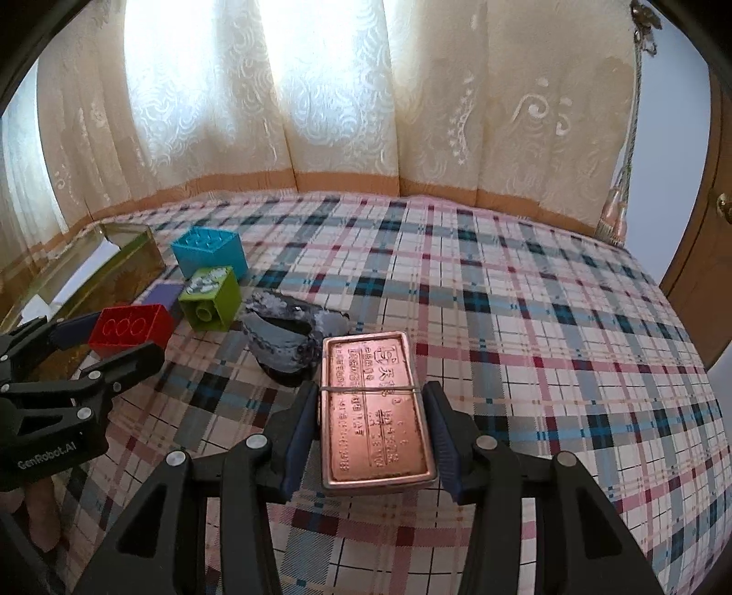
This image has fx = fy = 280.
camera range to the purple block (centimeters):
18.3
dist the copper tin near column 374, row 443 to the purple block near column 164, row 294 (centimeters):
20.0
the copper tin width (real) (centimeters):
4.0
